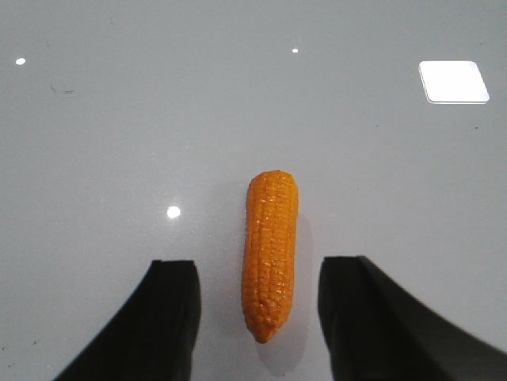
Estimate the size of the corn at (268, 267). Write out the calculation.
Physical size: about 13.5 cm
Edge pixels: (264, 342), (274, 170)
Size in the image = sqrt((274 - 264)^2 + (342 - 170)^2) = 172 px
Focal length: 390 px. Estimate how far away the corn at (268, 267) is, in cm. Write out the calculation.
Depth = focal length * physical size / size in the image = 390 * 13.5 / 172 = 30.6 cm
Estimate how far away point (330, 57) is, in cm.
47.4
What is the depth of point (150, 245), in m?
0.34
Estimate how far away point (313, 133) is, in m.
0.41
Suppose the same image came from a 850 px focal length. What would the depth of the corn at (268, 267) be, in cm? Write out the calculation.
Depth = focal length * physical size / size in the image = 850 * 13.5 / 172 = 66.7 cm
